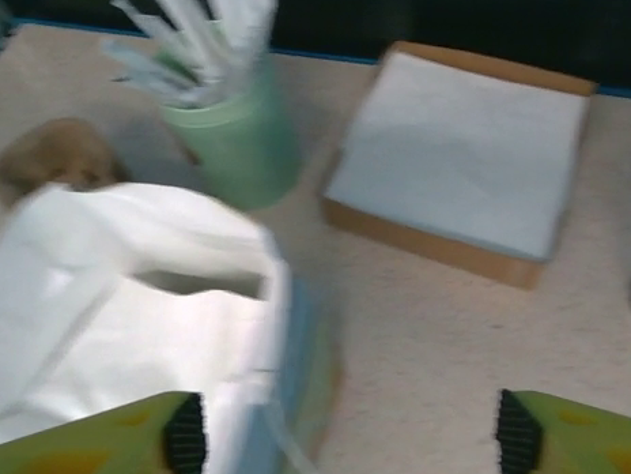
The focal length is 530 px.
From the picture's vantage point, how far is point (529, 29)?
0.54 meters

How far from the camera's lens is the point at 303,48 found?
2.191ft

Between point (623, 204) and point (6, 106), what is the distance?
734 mm

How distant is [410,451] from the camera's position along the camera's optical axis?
42.7 cm

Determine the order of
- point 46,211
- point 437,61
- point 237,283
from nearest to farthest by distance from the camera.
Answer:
point 46,211 < point 237,283 < point 437,61

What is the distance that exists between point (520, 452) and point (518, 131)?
1.517ft

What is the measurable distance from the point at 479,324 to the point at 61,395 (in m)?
0.33

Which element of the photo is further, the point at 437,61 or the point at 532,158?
the point at 437,61

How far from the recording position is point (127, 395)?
29.8 centimetres

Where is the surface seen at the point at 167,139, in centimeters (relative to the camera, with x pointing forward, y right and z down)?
(62.3, -17.0, -11.3)

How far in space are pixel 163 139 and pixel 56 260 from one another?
36.3 centimetres

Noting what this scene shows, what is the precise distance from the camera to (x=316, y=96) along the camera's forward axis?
618mm

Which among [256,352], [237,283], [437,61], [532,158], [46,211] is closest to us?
[256,352]

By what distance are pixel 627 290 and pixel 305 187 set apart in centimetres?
32.0

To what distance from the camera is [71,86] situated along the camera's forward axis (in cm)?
69.2

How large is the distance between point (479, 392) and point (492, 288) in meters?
0.10

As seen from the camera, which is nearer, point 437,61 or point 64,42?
point 437,61

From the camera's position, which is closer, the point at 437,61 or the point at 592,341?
the point at 592,341

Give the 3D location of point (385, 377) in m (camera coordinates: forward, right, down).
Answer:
(0.457, 0.060, 0.120)

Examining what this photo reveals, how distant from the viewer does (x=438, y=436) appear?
16.86 inches

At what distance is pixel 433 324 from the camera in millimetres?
471

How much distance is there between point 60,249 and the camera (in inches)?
11.20

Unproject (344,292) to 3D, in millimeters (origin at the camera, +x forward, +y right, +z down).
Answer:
(500, 28, 51)
